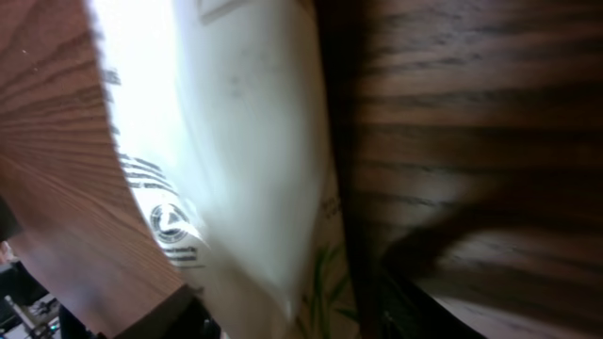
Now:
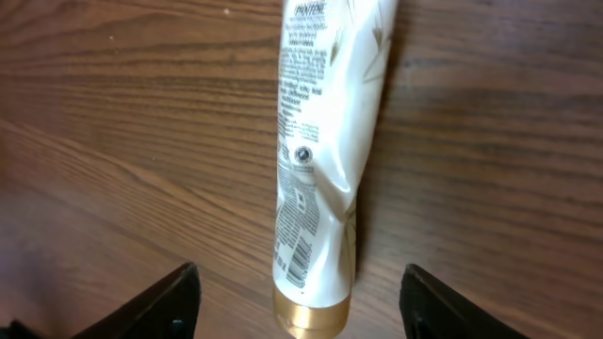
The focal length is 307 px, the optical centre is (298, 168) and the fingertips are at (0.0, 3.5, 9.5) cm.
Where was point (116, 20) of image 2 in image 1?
[17, 26]
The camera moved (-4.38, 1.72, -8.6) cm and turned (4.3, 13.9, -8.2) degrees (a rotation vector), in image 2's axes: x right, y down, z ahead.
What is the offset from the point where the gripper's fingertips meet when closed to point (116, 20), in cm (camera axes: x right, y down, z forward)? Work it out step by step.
Same point in image 1: (17, 26)
Lens distortion: small
Without the rotation = (17, 26) rotated by (-4.3, -13.9, 8.2) degrees = (-112, -39)
Disparity in x = -112 - 116 = -228 px
Pixels from centre = -112 - 298 = -410 px
Depth = (focal length × move right - pixels from centre × move ahead) / disparity = (307 × (-4.38) - (-410) × (-8.6)) / (-228) = (-1344.66 - 3526) / (-228) = -4870.66 / (-228) = 21.4 cm
Right of the camera ≈ -12.9 cm
Down from the camera ≈ -10.5 cm
Offset = (right, down, depth) - fingertips = (-12.9, -10.5, 21.4) - (0.0, 3.5, 9.5) = (-12.9, -14.0, 11.9) cm
Would the fingertips close on that exact spot? no
